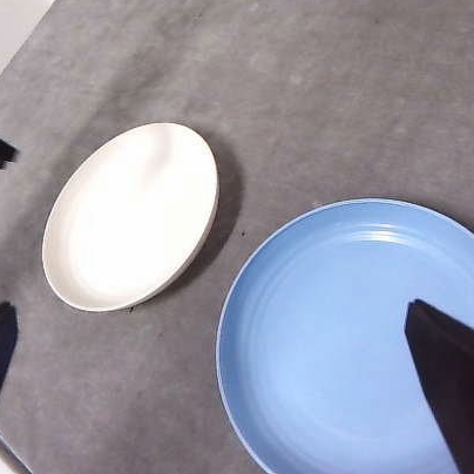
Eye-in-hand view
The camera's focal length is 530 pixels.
If the white plate at <133, 216> were pushed to the right in the image, would it end up nearer the photo's centre?
yes
In photo terms, if a rope tied to the white plate at <133, 216> is pulled leftwards, does the white plate at <133, 216> move toward the centre or away from the centre?
away from the centre
